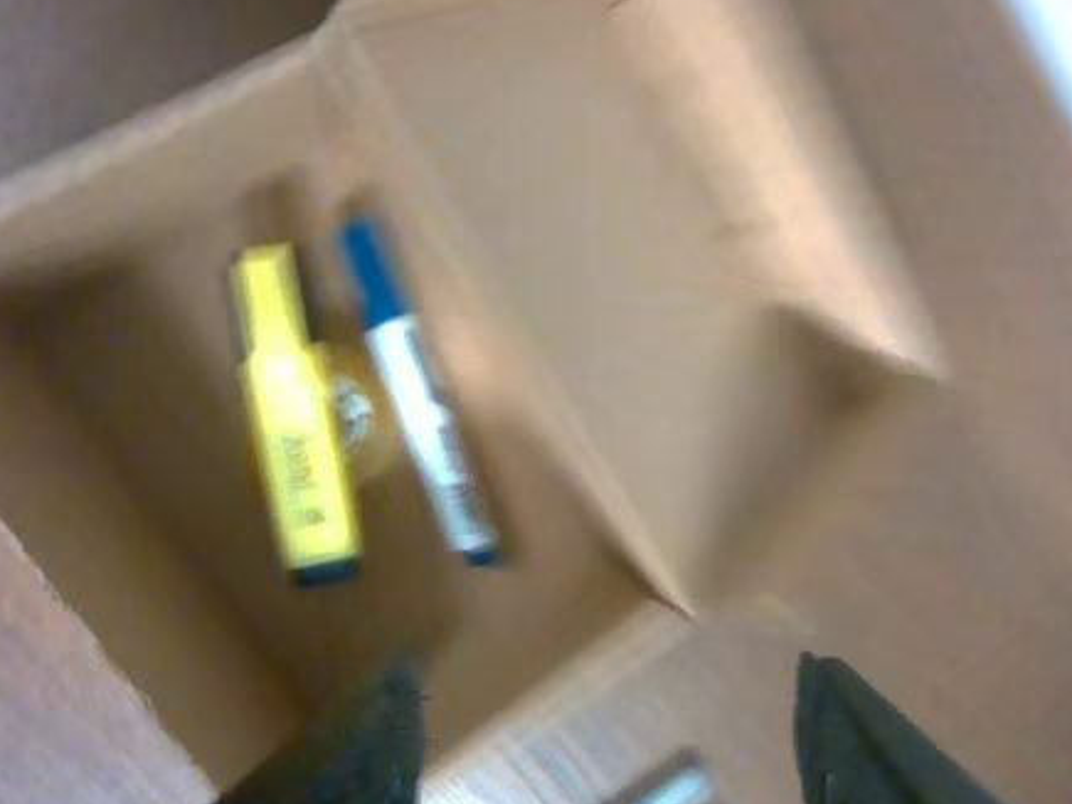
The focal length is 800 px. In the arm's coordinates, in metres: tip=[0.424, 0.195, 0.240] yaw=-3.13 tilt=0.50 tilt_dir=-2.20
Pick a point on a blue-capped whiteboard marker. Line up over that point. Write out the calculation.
Blue-capped whiteboard marker: pixel (427, 420)
Spot straight below the gripper: (429, 467)
Offset right in the picture ≈ -0.001 m
Offset up in the picture ≈ 0.019 m
Picture right, in the arm's axes = (cos(yaw), sin(yaw)) = (cos(-3.13), sin(-3.13)) = (-1.000, -0.012)
Picture up, in the arm's axes = (-sin(yaw), cos(yaw)) = (0.012, -1.000)
Move = offset right · picture right + offset up · picture up = -0.001 · (-1.000, -0.012) + 0.019 · (0.012, -1.000) = (0.001, -0.019) m
Goal = tip + move = (0.424, 0.195) + (0.001, -0.019) = (0.425, 0.176) m
Distance to move = √(0.001² + (-0.019)²) = 0.019 m
Lined up already (within 0.02 m)? 0.019 < 0.02, so yes
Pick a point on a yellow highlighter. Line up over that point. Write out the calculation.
Yellow highlighter: pixel (301, 462)
Spot straight below the gripper: (429, 467)
Offset right in the picture ≈ -0.047 m
Offset up in the picture ≈ 0.007 m
Picture right, in the arm's axes = (cos(yaw), sin(yaw)) = (cos(-3.13), sin(-3.13)) = (-1.000, -0.012)
Picture up, in the arm's axes = (-sin(yaw), cos(yaw)) = (0.012, -1.000)
Move = offset right · picture right + offset up · picture up = -0.047 · (-1.000, -0.012) + 0.007 · (0.012, -1.000) = (0.047, -0.006) m
Goal = tip + move = (0.424, 0.195) + (0.047, -0.006) = (0.471, 0.189) m
Distance to move = √(0.047² + (-0.006)²) = 0.047 m
Lined up already (within 0.02 m)? 0.047 ≥ 0.02, so no
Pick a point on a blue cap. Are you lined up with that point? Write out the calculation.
Blue cap: pixel (361, 235)
Spot straight below the gripper: (429, 467)
Offset right in the picture ≈ -0.027 m
Offset up in the picture ≈ 0.092 m
Picture right, in the arm's axes = (cos(yaw), sin(yaw)) = (cos(-3.13), sin(-3.13)) = (-1.000, -0.012)
Picture up, in the arm's axes = (-sin(yaw), cos(yaw)) = (0.012, -1.000)
Move = offset right · picture right + offset up · picture up = -0.027 · (-1.000, -0.012) + 0.092 · (0.012, -1.000) = (0.028, -0.092) m
Goal = tip + move = (0.424, 0.195) + (0.028, -0.092) = (0.452, 0.103) m
Distance to move = √(0.028² + (-0.092)²) = 0.096 m
Lined up (within 0.02 m)? 0.096 ≥ 0.02, so no
